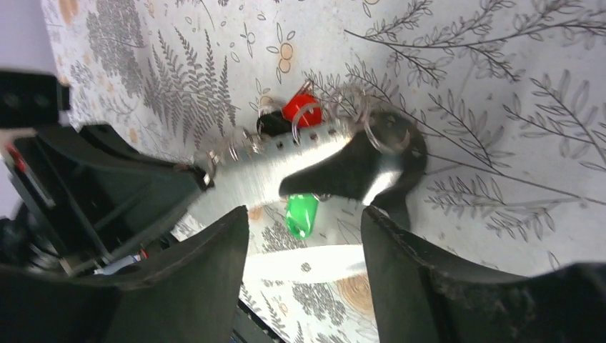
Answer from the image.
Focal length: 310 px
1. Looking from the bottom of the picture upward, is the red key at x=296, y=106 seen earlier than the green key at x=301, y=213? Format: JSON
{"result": "no"}
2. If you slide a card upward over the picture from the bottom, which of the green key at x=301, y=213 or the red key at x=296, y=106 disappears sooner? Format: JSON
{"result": "the green key"}
